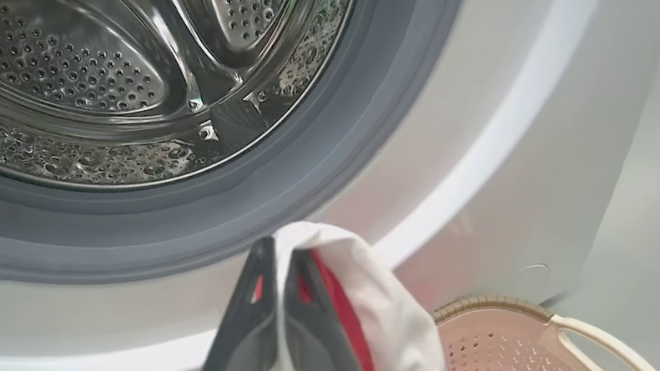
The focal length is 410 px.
- depth at pixel (450, 4): 8 inches.
- Euclidean distance pixel (137, 229) to pixel (450, 4): 8 inches.
- excess range of pixel (657, 243) relative to pixel (5, 80): 9 inches.
- pixel (163, 100) camera distance: 18 inches.
- depth at pixel (137, 229): 9 inches.
- camera-to-pixel (589, 307) distance: 20 inches.
- lens-to-pixel (415, 10) distance: 8 inches.
